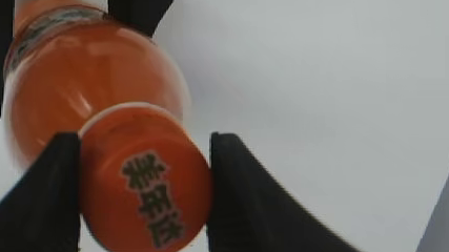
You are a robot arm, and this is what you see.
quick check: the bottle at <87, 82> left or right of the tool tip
left
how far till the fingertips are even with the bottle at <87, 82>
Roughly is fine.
0.03 m
